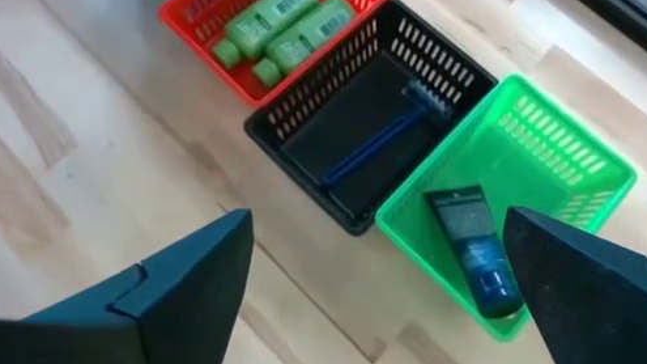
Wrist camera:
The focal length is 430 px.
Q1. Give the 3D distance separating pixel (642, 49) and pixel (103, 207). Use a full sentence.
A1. Measured in 3D, the distance from pixel (642, 49) to pixel (103, 207) is 477 millimeters.

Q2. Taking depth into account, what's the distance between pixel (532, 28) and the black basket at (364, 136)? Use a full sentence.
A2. The black basket at (364, 136) lies at a distance from pixel (532, 28) of about 188 millimeters.

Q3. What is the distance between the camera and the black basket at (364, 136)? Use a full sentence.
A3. In this image, the depth of the black basket at (364, 136) is roughly 343 millimeters.

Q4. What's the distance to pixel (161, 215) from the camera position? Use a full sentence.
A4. Along the camera's viewing axis, pixel (161, 215) is 336 millimeters out.

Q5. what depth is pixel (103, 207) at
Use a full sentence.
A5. Relative to the camera, pixel (103, 207) sits at a depth of 340 millimeters.

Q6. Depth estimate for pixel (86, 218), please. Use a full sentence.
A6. The z-distance from the camera to pixel (86, 218) is 338 millimeters.

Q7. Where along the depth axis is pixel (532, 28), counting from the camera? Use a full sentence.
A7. Pixel (532, 28) has a depth from the camera of 367 millimeters.

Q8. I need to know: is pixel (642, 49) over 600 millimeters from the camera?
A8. No.

